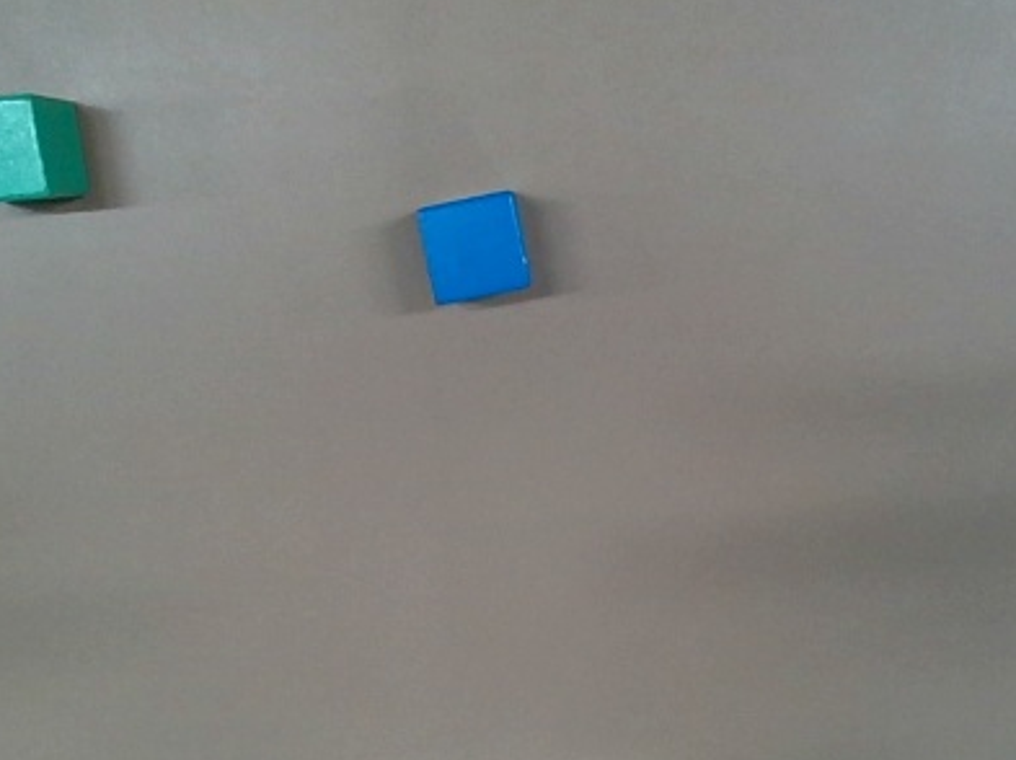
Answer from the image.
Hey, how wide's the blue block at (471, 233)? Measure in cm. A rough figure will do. 5
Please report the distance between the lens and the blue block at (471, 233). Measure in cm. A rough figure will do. 49
